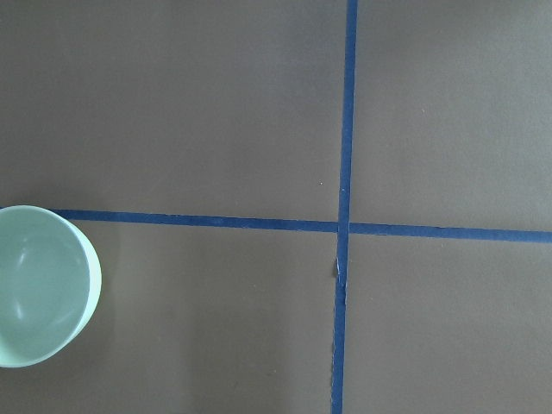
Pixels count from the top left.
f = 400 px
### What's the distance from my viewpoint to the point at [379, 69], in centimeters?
approx. 39.1 cm

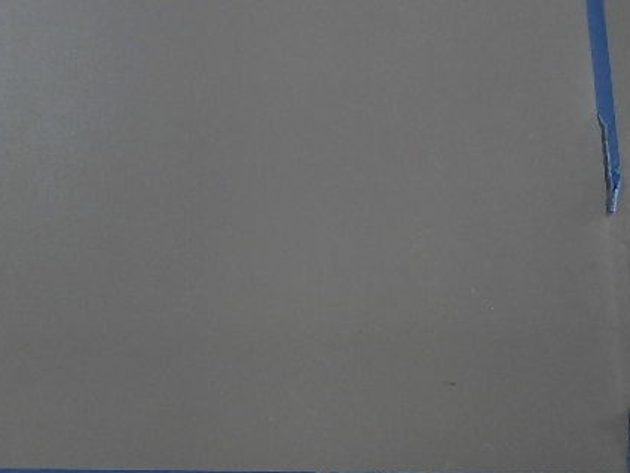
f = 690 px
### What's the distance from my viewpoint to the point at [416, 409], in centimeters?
approx. 37.6 cm

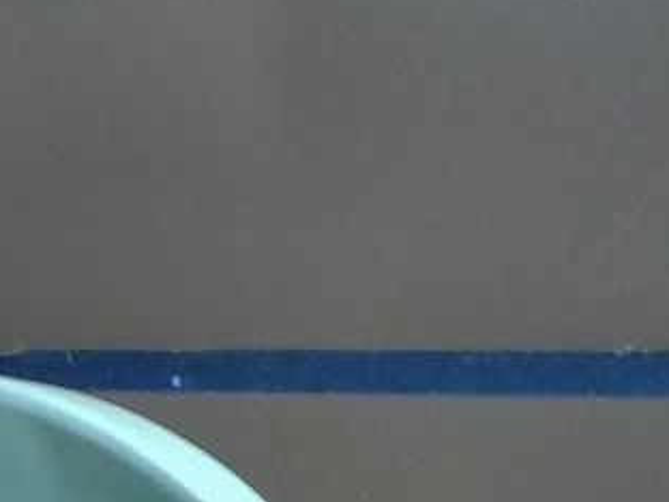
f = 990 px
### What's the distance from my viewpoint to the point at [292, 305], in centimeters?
approx. 22.8 cm

